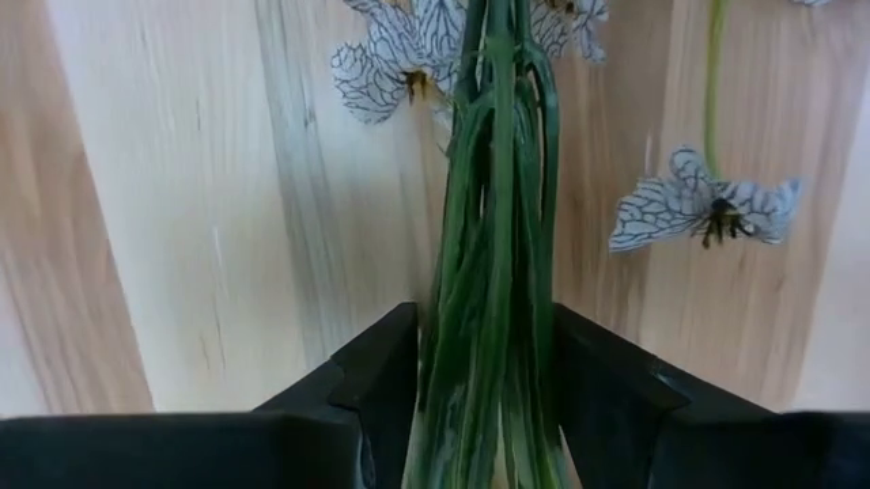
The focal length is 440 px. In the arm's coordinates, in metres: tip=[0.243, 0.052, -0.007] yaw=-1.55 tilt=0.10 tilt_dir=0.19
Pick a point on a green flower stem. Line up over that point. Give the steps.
Green flower stem: pixel (708, 121)
Spot straight below the gripper: (480, 325)
Error right in the picture ≈ 0.051 m
Error up in the picture ≈ 0.048 m
Picture right, in the arm's axes = (cos(yaw), sin(yaw)) = (cos(-1.55), sin(-1.55)) = (0.021, -1.000)
Picture up, in the arm's axes = (-sin(yaw), cos(yaw)) = (1.000, 0.021)
Move = error right × picture right + error up × picture up = 0.051 × (0.021, -1.000) + 0.048 × (1.000, 0.021) = (0.049, -0.050) m
New position = tip + move = (0.243, 0.052) + (0.049, -0.050) = (0.292, 0.002) m
Distance to move = √(0.049² + (-0.050)²) = 0.070 m
Lined up before the move (within 0.02 m)? 0.070 ≥ 0.02, so no
